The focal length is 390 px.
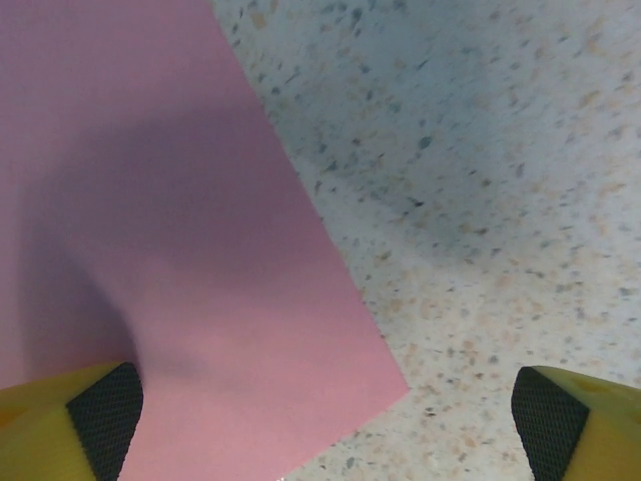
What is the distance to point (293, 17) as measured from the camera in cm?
9.3

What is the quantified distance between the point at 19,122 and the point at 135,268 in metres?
0.04

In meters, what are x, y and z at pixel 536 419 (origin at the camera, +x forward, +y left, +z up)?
(0.084, -0.047, -0.039)

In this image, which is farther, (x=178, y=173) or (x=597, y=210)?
(x=597, y=210)

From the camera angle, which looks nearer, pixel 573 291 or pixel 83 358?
pixel 83 358

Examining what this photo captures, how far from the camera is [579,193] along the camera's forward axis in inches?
4.88

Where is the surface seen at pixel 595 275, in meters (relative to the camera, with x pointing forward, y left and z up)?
(0.131, -0.093, -0.012)

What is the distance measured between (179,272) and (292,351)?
3.7 cm

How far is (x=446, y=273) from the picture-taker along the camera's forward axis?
0.12m

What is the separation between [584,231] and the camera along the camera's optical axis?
0.416 feet

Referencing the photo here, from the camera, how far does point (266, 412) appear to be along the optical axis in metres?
0.11

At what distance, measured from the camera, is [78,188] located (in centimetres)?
8.6

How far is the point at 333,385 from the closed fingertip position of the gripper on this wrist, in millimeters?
19

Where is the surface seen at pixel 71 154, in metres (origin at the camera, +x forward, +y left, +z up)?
(0.085, 0.055, 0.019)

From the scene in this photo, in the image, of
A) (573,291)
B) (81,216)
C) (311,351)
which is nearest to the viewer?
(81,216)

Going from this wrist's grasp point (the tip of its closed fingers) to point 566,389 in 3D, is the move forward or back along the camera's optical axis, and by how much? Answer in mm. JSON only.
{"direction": "back", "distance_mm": 18}

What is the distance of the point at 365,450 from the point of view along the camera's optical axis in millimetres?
117

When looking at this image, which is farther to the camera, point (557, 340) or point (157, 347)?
point (557, 340)

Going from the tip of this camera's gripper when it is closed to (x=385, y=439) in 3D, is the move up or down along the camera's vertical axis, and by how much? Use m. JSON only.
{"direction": "down", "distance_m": 0.027}

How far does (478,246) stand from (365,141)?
47 mm

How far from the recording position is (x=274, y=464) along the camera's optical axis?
110mm

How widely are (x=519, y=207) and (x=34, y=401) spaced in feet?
0.42

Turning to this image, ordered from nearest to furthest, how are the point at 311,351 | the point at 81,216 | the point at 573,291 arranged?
the point at 81,216 → the point at 311,351 → the point at 573,291

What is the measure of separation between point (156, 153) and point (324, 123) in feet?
0.13

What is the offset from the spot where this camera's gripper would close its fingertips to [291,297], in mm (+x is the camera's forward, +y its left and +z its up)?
(11, 9, 19)

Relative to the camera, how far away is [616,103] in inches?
4.82

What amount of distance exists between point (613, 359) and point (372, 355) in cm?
9.5
